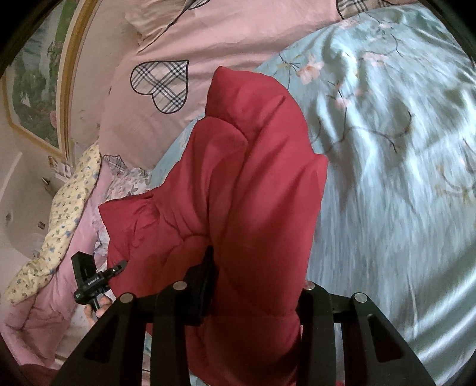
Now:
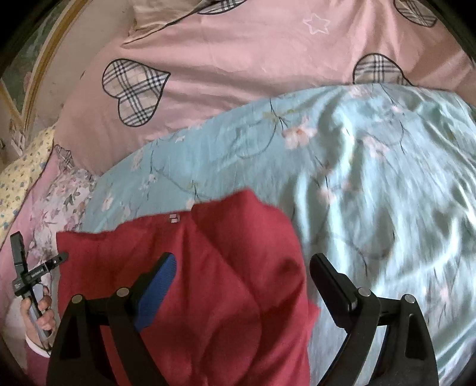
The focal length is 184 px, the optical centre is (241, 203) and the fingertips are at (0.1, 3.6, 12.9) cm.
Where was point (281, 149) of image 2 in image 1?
[299, 86]
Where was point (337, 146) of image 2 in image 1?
[341, 67]
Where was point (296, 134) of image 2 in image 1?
[307, 70]
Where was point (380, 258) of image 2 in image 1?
[403, 134]
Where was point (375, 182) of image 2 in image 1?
[381, 82]
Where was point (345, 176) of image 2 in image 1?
[354, 85]
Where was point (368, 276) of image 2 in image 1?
[397, 152]
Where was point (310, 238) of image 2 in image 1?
[338, 137]
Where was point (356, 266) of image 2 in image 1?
[385, 147]
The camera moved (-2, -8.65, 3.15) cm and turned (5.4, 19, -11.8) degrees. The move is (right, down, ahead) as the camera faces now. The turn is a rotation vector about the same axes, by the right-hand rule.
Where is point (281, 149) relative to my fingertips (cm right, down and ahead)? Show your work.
In image 1: (299, 86)
Lens distortion: too large to triangulate
Depth by eye: about 30.8 cm
Right of the camera: about 7.1 cm
Down from the camera: about -9.6 cm
Offset = (right, down, depth) - fingertips = (7.1, -9.6, 30.8) - (0.1, 3.6, 12.9) = (7.0, -13.2, 17.9) cm
Between the fingers? no
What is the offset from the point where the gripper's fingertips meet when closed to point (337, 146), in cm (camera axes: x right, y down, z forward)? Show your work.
In image 1: (341, 67)
Lens distortion: too large to triangulate
Depth by eye: about 25.1 cm
Right of the camera: about 15.0 cm
Down from the camera: about -8.9 cm
Offset = (right, down, depth) - fingertips = (15.0, -8.9, 25.1) - (0.1, 3.6, 12.9) = (14.9, -12.5, 12.2) cm
Between the fingers? no
